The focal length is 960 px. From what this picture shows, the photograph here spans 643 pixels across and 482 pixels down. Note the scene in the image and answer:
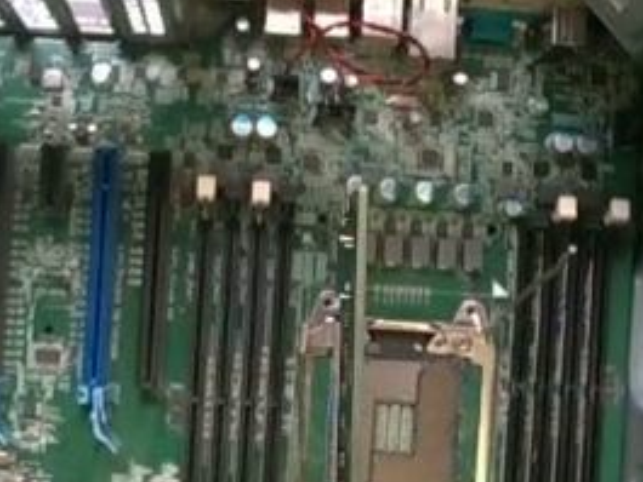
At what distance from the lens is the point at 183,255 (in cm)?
36.9

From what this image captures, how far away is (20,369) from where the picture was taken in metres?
0.36

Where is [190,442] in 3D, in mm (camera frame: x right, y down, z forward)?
(-51, 78, 361)

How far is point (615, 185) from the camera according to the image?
387 mm

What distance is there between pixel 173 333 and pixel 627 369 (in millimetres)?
179

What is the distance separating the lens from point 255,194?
1.163 ft

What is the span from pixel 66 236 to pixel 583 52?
0.707 feet

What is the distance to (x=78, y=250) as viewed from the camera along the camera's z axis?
1.198 feet

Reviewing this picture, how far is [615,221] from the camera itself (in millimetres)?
371

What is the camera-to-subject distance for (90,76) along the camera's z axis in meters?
0.37

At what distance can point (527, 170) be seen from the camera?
38.4 centimetres

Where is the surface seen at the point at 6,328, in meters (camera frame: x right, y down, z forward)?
(-0.121, 0.034, 0.359)

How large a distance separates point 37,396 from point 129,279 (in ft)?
0.19

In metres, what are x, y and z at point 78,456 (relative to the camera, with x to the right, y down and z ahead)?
(-0.094, 0.083, 0.358)

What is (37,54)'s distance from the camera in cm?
37.1

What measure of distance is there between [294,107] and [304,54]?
0.02 metres

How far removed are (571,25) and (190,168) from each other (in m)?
0.15

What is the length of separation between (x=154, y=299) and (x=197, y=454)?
62 mm
